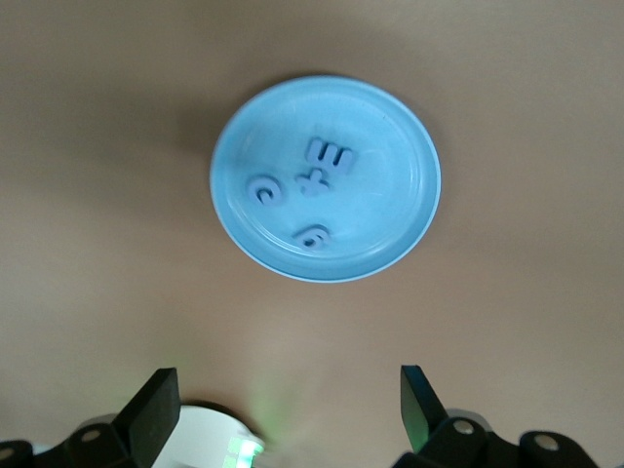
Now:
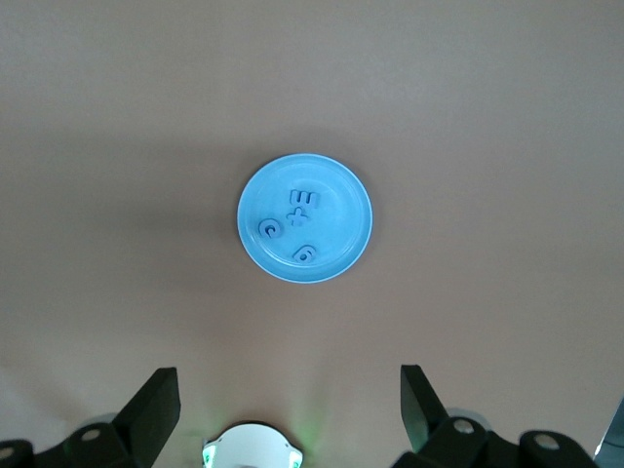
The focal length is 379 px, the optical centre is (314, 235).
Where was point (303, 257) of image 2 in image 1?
[309, 242]
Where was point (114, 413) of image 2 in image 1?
[28, 367]
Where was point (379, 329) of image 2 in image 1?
[390, 341]
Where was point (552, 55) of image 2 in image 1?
out of view
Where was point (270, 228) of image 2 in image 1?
[265, 191]
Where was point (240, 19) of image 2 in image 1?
out of view
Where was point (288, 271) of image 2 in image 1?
[280, 257]
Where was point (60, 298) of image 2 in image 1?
out of view
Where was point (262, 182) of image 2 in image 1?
[264, 115]
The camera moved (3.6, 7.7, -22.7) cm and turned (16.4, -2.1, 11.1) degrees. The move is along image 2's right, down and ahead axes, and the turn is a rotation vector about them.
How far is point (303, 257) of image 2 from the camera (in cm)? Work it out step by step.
Same point in image 1: (309, 242)
Lens distortion: small
Without the rotation = (309, 242) rotated by (-16.4, 2.1, -11.1) degrees = (335, 353)
Parallax in y = 353 - 257 = 96 px
Pixels from centre = 353 - 235 = 118 px
Depth = (focal length * move down - pixels from centre * move ahead) / parallax = (379 * 7.7 - 118 * (-22.7)) / 96 = (2918.3 - (-2678.6)) / 96 = 5596.9 / 96 = 58.3 cm
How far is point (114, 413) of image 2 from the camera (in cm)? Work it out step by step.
Same point in image 1: (28, 367)
Lens distortion: small
Without the rotation = (28, 367) rotated by (-16.4, 2.1, -11.1) degrees = (46, 564)
Parallax in y = 564 - 413 = 151 px
Pixels from centre = 564 - 235 = 329 px
Depth = (focal length * move down - pixels from centre * move ahead) / parallax = (379 * 7.7 - 329 * (-22.7)) / 151 = (2918.3 - (-7468.3)) / 151 = 10386.6 / 151 = 68.8 cm
